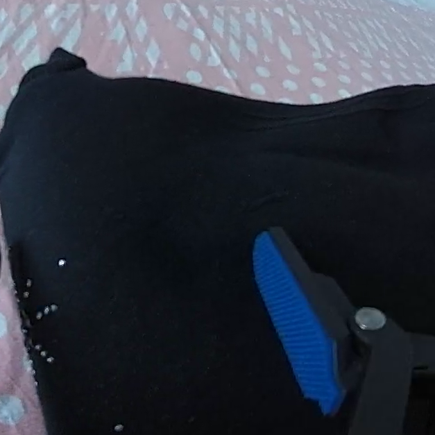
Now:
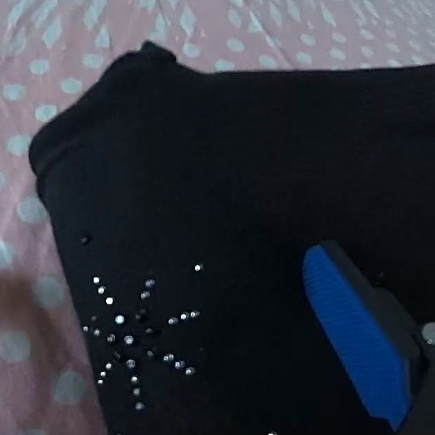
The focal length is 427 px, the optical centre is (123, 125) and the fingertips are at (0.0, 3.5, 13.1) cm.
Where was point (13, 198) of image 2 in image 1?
out of view
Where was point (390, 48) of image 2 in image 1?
[342, 79]
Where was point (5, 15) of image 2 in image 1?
out of view
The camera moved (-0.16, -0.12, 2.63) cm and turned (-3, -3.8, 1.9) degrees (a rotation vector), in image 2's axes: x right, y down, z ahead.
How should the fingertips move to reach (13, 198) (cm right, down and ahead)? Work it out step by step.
Same point in image 1: out of view, so can't triangulate
Estimated depth: about 14.2 cm
Right of the camera: about -3.8 cm
Down from the camera: about 2.5 cm
Offset = (right, down, depth) - fingertips = (-3.8, 2.5, 14.2) - (0.0, 3.5, 13.1) = (-3.8, -1.0, 1.1) cm
Would the fingertips close on that exact spot? maybe
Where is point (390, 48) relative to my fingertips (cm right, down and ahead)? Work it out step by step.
Same point in image 1: (342, 79)
Lens distortion: too large to triangulate
Estimated depth: about 22.8 cm
Right of the camera: about 16.9 cm
Down from the camera: about -4.9 cm
Offset = (right, down, depth) - fingertips = (16.9, -4.9, 22.8) - (0.0, 3.5, 13.1) = (16.9, -8.4, 9.7) cm
Would the fingertips close on that exact spot? no
